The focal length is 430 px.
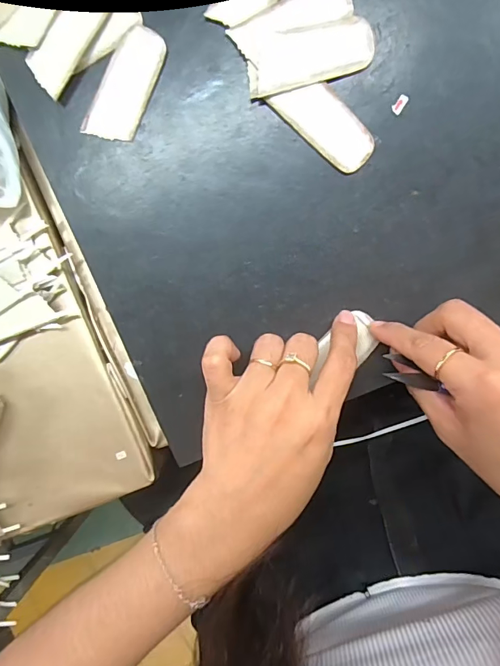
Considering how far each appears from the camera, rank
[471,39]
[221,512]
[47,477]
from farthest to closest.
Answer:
[47,477] → [471,39] → [221,512]

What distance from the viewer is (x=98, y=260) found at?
29.4 cm

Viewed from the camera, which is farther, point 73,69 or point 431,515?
point 431,515

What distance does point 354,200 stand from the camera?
278 mm

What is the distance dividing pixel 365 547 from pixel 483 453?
5.79 inches

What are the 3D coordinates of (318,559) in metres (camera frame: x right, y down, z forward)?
(0.052, 0.172, 0.331)

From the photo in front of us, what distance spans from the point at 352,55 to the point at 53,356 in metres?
0.282

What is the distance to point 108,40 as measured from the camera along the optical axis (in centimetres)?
27.1

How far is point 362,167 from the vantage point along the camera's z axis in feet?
0.899

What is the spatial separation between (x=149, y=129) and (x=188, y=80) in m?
0.038

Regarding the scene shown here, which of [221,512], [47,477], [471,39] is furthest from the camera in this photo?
[47,477]

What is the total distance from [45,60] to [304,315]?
0.230 metres

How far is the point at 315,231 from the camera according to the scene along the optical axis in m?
0.282

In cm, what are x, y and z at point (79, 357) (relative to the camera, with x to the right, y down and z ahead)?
(-12.5, 1.8, 31.9)

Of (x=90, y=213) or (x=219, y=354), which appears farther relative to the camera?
(x=90, y=213)

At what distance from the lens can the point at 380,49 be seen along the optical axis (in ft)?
0.866

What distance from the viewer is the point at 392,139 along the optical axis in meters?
0.270

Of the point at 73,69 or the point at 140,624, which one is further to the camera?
the point at 73,69

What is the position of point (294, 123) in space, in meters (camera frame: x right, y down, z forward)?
(0.028, -0.131, 0.271)

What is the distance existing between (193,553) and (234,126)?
10.06 inches

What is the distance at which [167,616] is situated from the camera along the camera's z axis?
24.1 centimetres

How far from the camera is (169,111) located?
0.911 feet

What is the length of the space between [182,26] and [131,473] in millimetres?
305
